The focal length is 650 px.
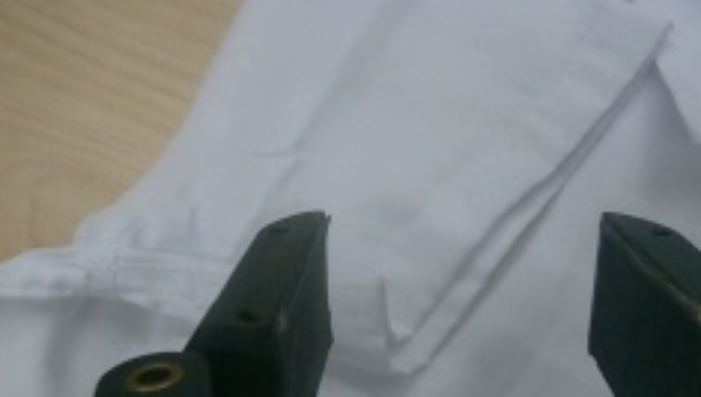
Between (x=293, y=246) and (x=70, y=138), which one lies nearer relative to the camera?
(x=293, y=246)

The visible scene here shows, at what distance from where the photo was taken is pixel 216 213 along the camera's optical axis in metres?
0.171

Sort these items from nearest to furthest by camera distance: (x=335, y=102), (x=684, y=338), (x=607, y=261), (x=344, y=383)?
(x=684, y=338), (x=607, y=261), (x=344, y=383), (x=335, y=102)

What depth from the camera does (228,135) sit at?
0.183 meters

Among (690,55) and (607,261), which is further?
(690,55)

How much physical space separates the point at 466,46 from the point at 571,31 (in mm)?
29

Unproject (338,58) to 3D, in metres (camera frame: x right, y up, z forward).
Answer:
(-0.003, 0.040, 0.189)

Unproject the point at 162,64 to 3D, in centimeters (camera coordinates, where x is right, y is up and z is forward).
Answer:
(-5.6, 4.1, 20.3)

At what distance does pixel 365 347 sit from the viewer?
143mm

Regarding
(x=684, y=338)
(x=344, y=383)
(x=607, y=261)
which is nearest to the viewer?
(x=684, y=338)

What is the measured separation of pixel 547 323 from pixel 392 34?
0.095 meters

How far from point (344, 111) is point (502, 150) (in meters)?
0.045

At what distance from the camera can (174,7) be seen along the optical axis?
21.4cm

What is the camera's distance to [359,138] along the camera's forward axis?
0.176m

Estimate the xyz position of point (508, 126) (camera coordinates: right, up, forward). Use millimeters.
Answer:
(42, 19, 169)

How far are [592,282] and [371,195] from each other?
0.058 meters

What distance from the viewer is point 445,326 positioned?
147 mm

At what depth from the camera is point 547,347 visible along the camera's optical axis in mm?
144

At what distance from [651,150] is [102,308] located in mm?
143

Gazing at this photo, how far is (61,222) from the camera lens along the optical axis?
7.11 inches

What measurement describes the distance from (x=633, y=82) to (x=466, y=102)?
4.4 cm

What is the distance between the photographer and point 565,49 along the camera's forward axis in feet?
0.578

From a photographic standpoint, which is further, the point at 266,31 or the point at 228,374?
the point at 266,31
